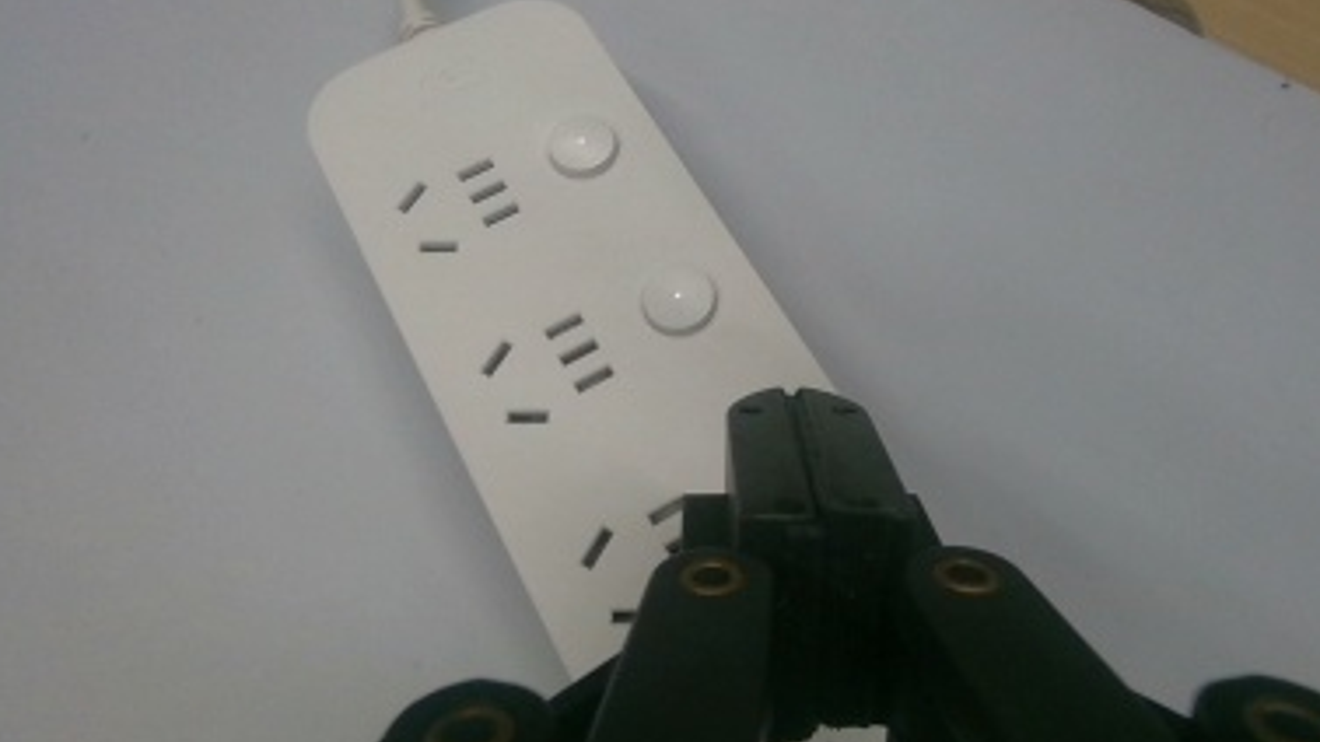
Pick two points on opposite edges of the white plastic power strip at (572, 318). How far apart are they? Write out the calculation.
Real size ≈ 6.5 cm
Edge pixels: (432, 389), (729, 240)
Size in pixels = sqrt((729 - 432)^2 + (389 - 240)^2) = 332 px
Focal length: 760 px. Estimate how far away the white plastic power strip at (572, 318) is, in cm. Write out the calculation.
Distance = focal length * real size / size in pixels = 760 * 6.5 / 332 = 14.9 cm
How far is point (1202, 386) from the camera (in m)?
0.180
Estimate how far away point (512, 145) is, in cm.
16.3
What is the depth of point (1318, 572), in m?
0.165
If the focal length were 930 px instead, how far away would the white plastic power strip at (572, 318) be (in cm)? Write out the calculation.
Distance = focal length * real size / size in pixels = 930 * 6.5 / 332 = 18.2 cm
